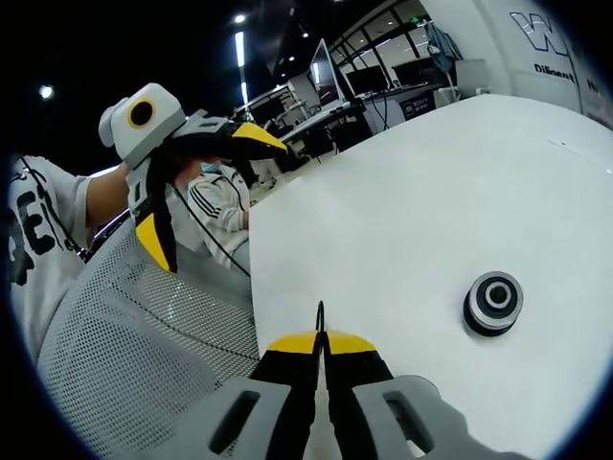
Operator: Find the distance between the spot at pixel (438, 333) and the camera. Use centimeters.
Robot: About 10.6 cm.
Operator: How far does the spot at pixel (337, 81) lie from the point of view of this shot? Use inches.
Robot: It's 19.7 in away.
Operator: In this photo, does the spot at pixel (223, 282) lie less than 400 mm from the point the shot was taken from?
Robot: Yes
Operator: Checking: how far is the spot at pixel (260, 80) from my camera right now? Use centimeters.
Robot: I'd say 370.6 cm.
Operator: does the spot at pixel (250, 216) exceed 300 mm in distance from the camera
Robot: Yes
